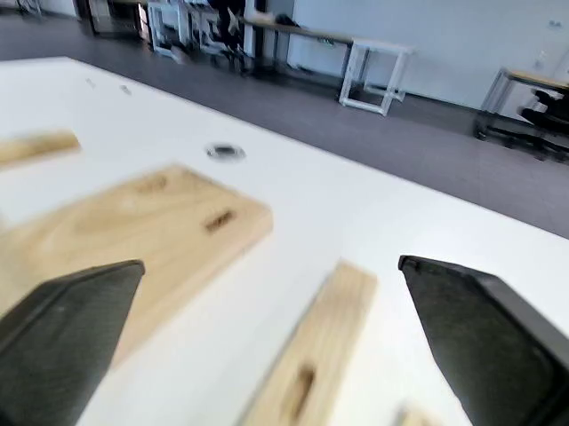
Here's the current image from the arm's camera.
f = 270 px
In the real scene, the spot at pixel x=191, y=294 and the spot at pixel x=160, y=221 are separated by three inches, point to point.
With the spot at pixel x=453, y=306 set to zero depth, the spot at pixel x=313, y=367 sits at three inches.
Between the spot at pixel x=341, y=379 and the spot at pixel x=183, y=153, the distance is thirteen inches.
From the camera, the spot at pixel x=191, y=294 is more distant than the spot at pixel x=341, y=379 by two inches.
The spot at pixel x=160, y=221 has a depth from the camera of nine inches.
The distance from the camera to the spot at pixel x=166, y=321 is seven inches.
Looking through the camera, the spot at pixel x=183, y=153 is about fourteen inches away.
